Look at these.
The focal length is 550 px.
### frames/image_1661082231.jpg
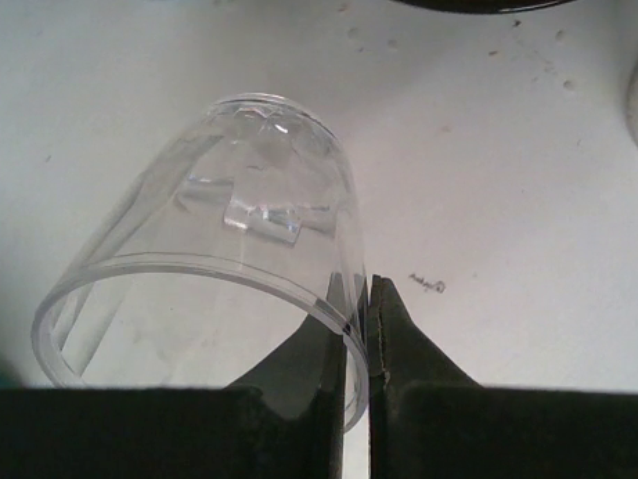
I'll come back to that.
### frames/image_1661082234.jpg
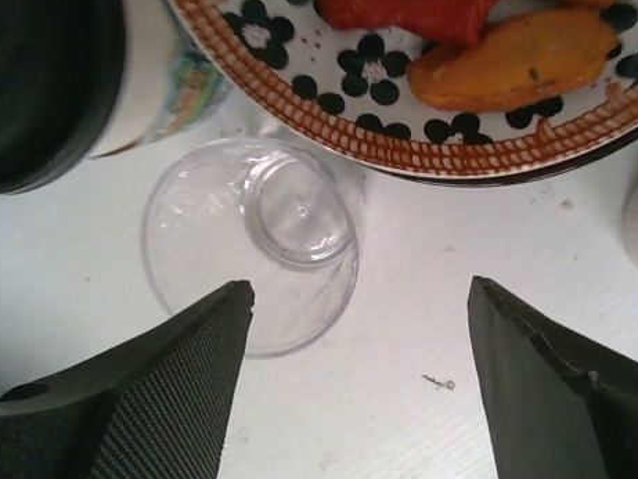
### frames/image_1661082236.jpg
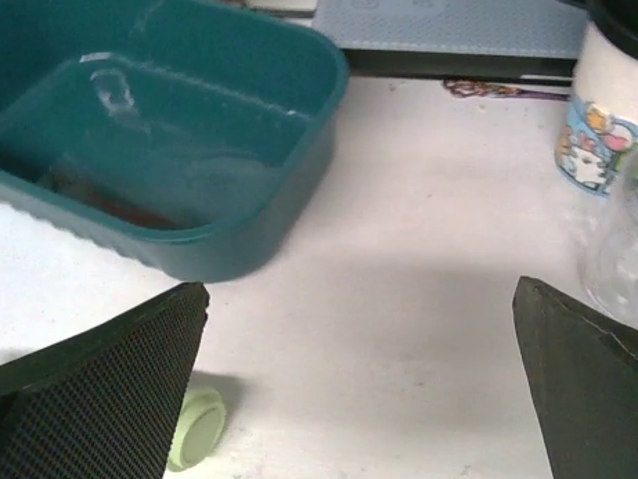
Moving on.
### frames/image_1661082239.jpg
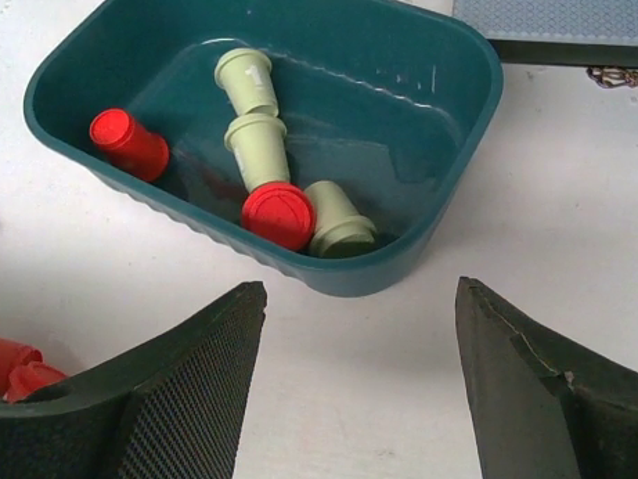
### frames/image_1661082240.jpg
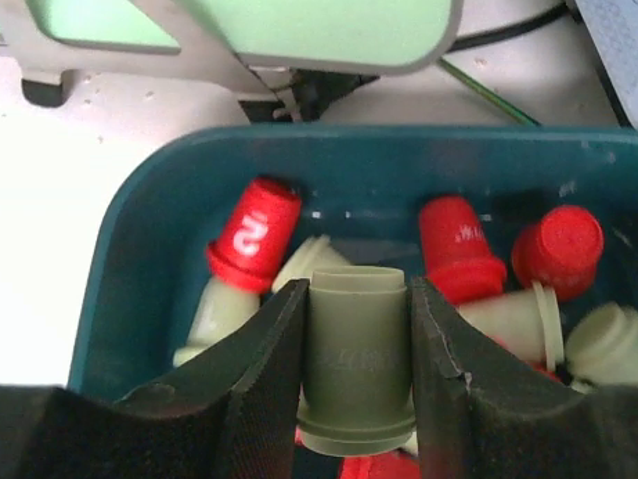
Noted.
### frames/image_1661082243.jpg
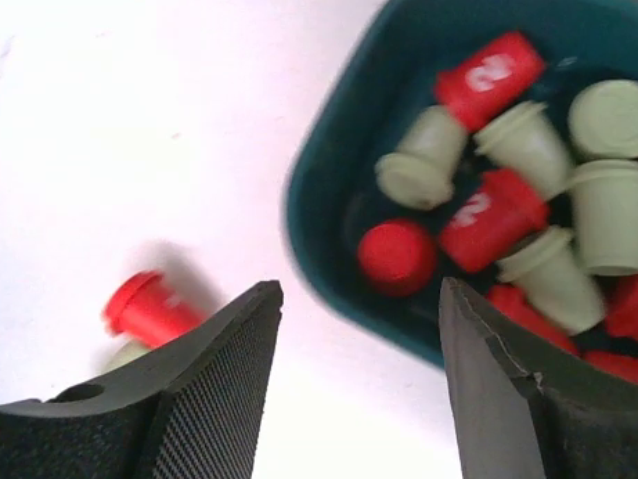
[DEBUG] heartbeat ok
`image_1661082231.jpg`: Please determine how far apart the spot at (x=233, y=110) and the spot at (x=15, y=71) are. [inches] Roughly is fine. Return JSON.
{"value_in": 4}
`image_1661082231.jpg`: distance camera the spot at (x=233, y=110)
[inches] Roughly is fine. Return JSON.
{"value_in": 9}
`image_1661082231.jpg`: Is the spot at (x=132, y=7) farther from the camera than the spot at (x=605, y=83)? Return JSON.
{"value": true}
